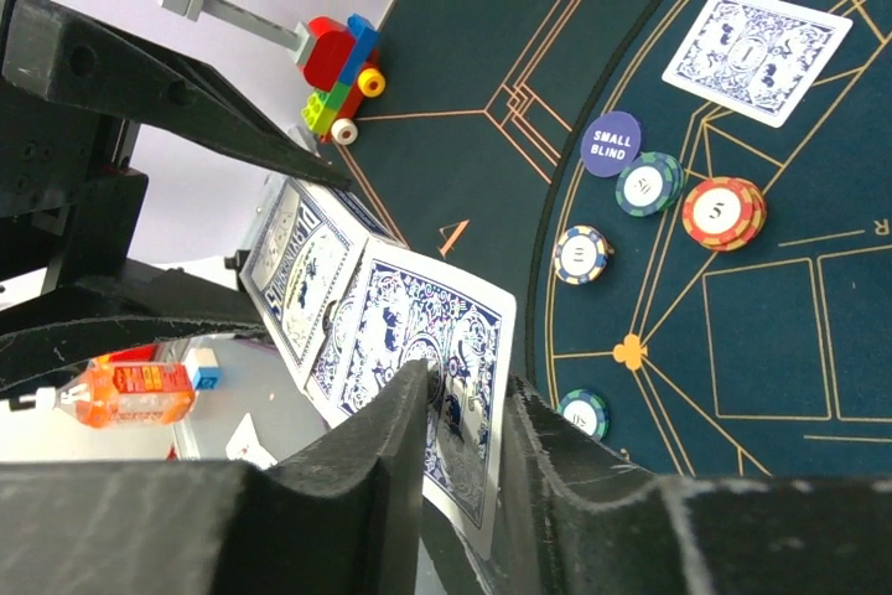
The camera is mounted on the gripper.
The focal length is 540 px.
<question>What is the distance that the fingertips are from the blue-backed card at x=760, y=44? Tell me briefly.</question>
<answer>Looks like 31.2 centimetres.</answer>
